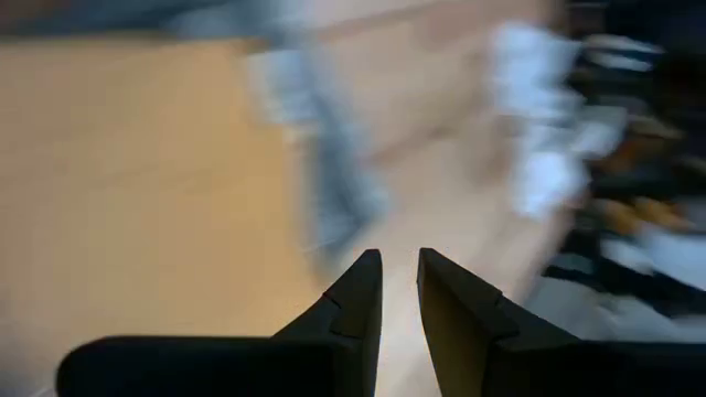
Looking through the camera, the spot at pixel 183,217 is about 19.9 cm away.
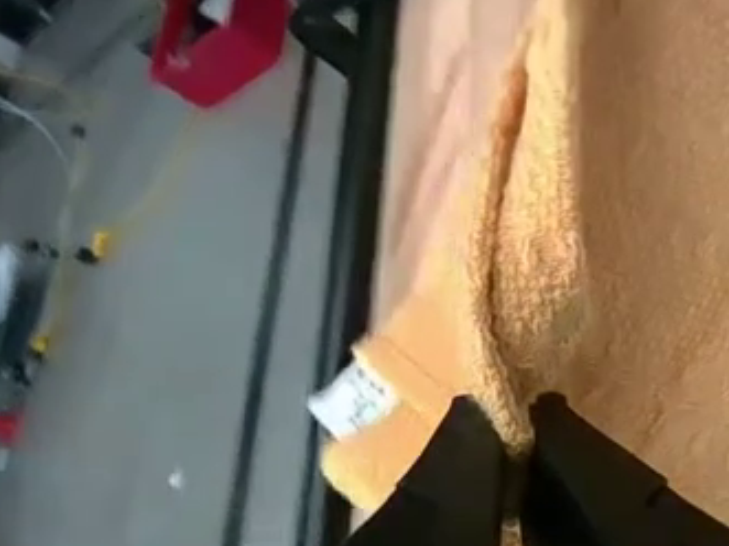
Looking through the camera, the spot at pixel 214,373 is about 191.3 cm away.
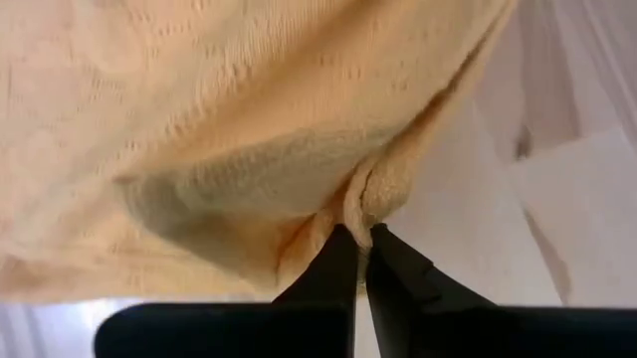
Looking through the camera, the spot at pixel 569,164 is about 13.5 cm away.
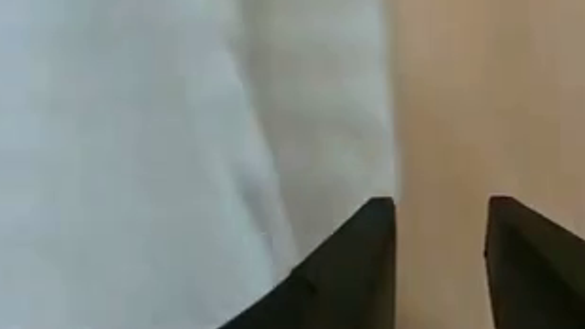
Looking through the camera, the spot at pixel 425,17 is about 18.4 cm away.
